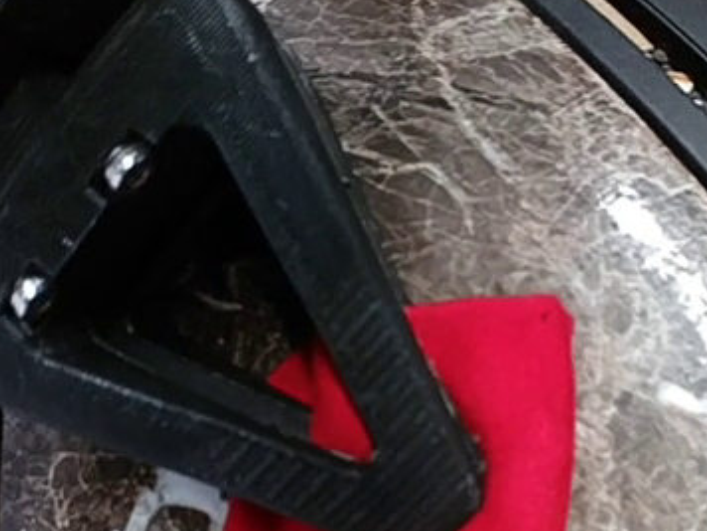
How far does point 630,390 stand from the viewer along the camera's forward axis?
102 mm

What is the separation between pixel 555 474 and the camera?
84 mm

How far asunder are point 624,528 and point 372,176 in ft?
0.268

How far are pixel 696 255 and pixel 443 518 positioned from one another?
62mm

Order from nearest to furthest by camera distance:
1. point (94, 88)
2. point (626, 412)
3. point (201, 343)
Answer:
point (94, 88) → point (626, 412) → point (201, 343)

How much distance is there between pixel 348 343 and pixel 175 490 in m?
0.066

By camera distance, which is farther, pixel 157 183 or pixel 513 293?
pixel 513 293

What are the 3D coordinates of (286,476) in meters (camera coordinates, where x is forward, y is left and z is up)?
(0.086, 0.009, -0.027)

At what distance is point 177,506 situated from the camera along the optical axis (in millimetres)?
126

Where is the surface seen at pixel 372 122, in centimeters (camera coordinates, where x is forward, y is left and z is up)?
(14.2, -0.4, 3.0)

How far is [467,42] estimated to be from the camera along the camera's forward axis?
0.462ft

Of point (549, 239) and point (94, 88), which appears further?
point (549, 239)

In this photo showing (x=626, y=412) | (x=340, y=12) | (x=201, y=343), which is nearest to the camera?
(x=626, y=412)

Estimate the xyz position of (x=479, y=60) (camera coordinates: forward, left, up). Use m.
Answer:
(0.138, -0.026, 0.043)

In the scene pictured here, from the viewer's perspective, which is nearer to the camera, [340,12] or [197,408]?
[197,408]

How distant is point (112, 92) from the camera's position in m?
0.075

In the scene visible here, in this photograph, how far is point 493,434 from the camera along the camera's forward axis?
0.281 ft

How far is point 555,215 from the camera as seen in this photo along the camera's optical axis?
0.119m

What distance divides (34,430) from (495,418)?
116mm

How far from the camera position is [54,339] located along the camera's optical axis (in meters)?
0.085

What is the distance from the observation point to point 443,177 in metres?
0.130

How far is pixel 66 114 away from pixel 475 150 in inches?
3.13

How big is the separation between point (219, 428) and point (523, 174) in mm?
73
